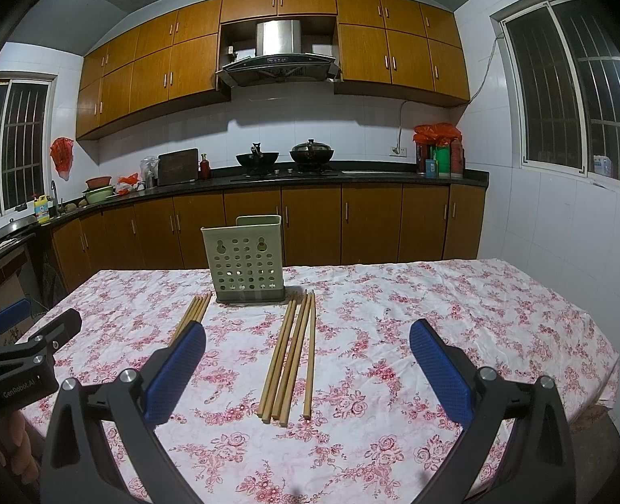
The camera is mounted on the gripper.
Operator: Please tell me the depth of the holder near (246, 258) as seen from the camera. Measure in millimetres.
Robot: 407mm.
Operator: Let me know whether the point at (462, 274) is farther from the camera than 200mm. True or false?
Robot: True.
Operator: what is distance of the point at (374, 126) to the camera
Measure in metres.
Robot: 1.908m.
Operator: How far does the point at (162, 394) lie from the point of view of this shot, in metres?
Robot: 0.067m.
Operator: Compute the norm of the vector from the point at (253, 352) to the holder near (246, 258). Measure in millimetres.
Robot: 160mm.
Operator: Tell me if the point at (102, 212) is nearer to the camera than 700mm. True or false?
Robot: False.
